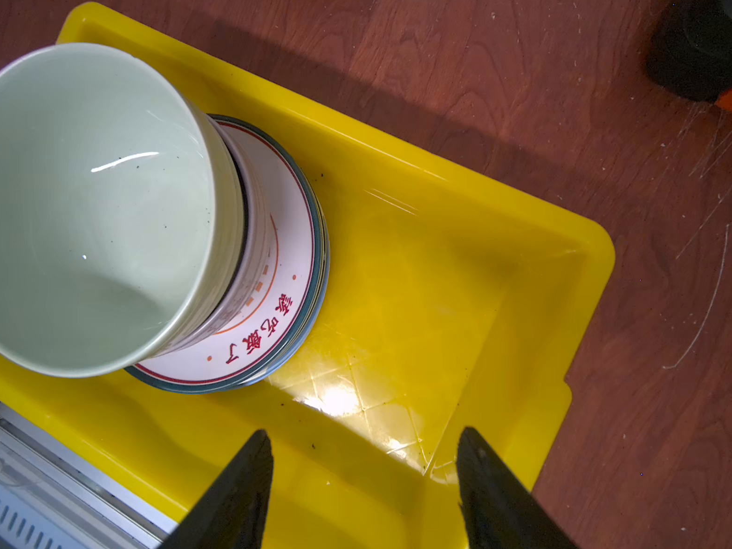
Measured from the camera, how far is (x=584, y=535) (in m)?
0.25

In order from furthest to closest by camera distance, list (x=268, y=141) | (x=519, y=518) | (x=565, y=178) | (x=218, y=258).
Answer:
(x=565, y=178), (x=268, y=141), (x=218, y=258), (x=519, y=518)

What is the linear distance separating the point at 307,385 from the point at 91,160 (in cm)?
21.2

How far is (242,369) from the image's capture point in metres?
0.23

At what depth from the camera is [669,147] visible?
9.88 inches

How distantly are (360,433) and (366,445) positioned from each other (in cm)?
1.0

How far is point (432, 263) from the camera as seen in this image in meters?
0.26

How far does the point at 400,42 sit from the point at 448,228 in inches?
6.51

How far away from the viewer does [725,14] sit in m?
0.19

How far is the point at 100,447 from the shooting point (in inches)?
7.49

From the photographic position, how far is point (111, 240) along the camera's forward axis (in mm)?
207

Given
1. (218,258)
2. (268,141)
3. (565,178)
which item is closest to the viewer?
(218,258)

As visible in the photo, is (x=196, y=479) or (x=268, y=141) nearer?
(x=196, y=479)

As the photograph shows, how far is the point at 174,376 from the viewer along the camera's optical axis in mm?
237

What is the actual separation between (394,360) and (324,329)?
0.211 ft

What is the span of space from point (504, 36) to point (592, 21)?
7.1 centimetres

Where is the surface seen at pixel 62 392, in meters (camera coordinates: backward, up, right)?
(-0.210, -0.074, -0.203)

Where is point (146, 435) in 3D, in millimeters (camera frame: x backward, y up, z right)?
(-211, -101, -147)

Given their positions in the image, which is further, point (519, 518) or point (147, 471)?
point (147, 471)

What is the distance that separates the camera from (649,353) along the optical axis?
24.8 cm

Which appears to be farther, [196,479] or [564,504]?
[564,504]

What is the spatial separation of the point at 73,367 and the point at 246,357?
101 millimetres

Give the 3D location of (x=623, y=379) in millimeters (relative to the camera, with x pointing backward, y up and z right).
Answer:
(-250, -77, 203)
